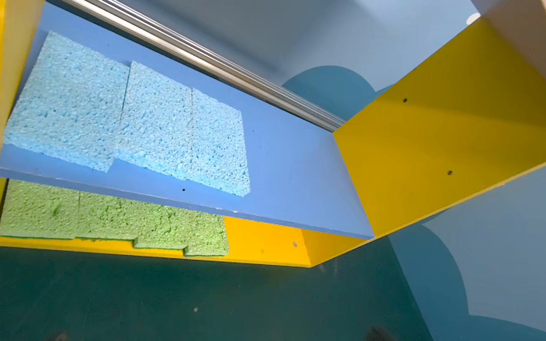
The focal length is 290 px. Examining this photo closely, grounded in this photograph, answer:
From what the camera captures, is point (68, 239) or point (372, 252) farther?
point (372, 252)

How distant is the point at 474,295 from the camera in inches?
30.20

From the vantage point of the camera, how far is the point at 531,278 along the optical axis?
71.6cm

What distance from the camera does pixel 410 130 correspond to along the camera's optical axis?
48.8cm

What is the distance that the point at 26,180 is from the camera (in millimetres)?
182

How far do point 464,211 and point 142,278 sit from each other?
778mm

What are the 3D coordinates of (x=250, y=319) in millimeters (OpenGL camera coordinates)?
(-36, -203, -424)

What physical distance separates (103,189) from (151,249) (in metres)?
0.152

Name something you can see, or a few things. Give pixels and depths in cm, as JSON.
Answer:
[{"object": "light blue sponges", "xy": [131, 121], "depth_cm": 24.7}, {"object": "yellow board", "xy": [261, 242], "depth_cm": 49.7}, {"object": "blue board", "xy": [293, 175], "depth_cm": 41.7}, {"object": "green sponges", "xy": [113, 219], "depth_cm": 31.1}]

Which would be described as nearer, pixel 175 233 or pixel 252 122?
pixel 175 233

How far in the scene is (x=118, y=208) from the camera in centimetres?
32.0

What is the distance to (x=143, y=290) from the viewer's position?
333 millimetres

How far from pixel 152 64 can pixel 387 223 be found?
39.7 centimetres

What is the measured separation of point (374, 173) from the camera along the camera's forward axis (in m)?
0.512

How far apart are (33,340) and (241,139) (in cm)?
28.7

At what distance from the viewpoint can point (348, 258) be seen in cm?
68.2

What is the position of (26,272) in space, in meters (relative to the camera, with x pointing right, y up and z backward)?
(-0.253, -0.098, -0.255)

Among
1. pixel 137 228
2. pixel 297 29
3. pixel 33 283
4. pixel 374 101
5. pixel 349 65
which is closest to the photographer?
pixel 33 283
